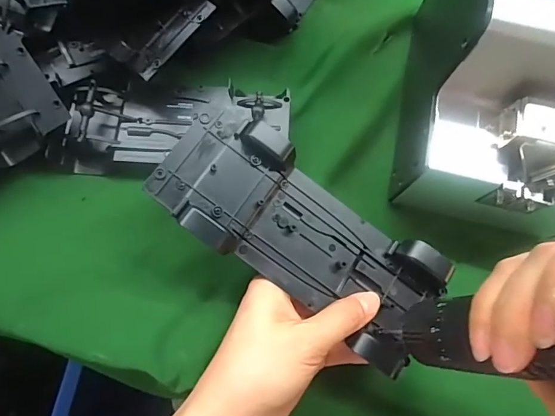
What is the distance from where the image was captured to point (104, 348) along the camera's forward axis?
0.292m

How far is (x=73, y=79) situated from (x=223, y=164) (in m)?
0.155

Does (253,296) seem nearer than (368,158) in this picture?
Yes

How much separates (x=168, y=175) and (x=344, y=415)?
20.1 centimetres

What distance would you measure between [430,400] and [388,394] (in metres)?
0.028

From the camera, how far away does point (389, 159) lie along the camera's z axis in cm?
33.0

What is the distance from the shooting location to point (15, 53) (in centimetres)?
28.6

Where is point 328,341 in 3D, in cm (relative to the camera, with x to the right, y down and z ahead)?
(2.9, 7.4, 24.0)

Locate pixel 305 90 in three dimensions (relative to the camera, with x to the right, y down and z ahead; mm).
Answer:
(24, -101, 350)

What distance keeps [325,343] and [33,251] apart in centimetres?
22.9

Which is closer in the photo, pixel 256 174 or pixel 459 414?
pixel 256 174

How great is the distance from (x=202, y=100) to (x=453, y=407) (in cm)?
28.3

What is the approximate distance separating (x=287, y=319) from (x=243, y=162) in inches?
3.87

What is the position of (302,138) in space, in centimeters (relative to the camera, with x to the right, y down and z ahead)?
(2.0, -5.7, 33.5)

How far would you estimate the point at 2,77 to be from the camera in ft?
0.940

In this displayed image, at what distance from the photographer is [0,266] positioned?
0.309m

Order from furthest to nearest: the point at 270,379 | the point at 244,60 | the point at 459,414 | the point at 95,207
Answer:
the point at 244,60 > the point at 95,207 > the point at 459,414 > the point at 270,379

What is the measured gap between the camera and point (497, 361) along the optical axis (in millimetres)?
161

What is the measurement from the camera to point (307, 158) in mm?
330

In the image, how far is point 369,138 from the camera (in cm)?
33.6

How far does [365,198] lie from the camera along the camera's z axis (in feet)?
1.063

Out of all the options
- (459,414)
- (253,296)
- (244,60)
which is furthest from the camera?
(244,60)

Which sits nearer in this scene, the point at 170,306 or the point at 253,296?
the point at 253,296
